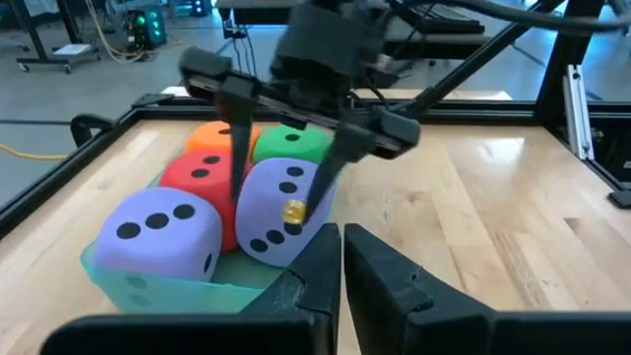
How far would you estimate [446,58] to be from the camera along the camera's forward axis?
3.030ft

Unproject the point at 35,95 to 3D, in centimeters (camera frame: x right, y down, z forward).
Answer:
(-253.0, -73.9, 315.2)

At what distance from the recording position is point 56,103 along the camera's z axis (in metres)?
2.987

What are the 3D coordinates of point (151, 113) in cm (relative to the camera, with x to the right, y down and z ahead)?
(-30.5, -11.9, 65.8)

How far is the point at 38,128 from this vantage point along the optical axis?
257.0 centimetres

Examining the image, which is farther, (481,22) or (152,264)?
(481,22)

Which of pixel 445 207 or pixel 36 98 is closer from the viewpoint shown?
pixel 445 207

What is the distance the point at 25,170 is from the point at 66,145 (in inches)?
12.59

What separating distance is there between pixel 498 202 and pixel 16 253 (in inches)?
21.54

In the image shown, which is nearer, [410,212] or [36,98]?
[410,212]

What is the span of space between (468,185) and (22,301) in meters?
0.502

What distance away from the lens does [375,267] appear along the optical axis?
0.251 feet

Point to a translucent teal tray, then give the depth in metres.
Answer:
(187,293), 0.261 metres

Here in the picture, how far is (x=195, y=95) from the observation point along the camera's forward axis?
0.280 metres

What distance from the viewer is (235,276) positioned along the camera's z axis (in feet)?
1.120

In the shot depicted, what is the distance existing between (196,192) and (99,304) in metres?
0.132

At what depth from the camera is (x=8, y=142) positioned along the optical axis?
2.396 meters

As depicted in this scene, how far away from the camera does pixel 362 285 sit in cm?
8.5
